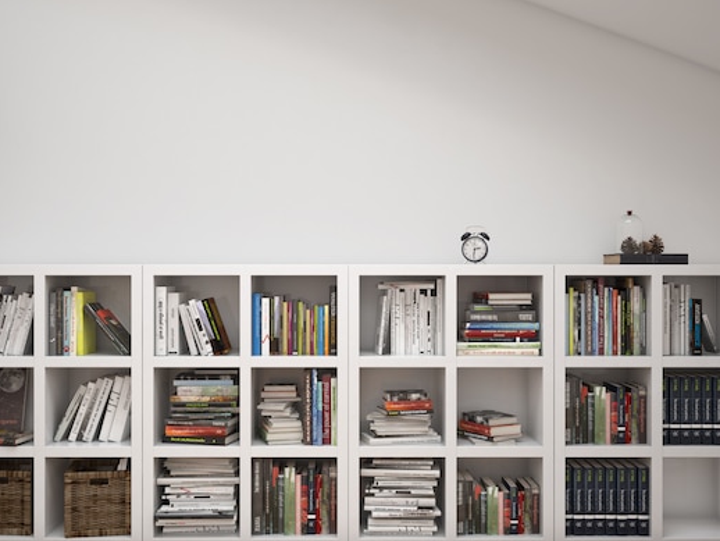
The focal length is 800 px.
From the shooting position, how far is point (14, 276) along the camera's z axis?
3472 millimetres

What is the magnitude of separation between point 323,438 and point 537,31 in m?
2.06

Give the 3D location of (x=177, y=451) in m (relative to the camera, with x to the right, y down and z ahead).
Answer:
(-0.75, 0.74, 3.27)

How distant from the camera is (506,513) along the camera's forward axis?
335cm

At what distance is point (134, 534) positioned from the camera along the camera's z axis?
3252 millimetres

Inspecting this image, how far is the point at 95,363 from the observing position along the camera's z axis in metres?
3.28

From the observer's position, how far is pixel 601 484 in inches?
131

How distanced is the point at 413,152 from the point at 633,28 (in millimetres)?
1087

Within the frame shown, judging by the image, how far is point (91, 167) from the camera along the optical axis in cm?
362

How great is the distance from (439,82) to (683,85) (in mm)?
1106

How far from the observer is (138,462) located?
3264 millimetres

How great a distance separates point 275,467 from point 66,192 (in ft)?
5.11

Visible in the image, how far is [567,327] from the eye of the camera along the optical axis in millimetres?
3348

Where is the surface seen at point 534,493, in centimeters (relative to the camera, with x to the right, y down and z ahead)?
(73, 93, 336)

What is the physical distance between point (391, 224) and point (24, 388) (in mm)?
1761

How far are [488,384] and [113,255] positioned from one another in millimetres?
1798

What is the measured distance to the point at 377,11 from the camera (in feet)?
12.0

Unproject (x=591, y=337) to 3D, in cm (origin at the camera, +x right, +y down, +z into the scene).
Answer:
(97, 28, 337)
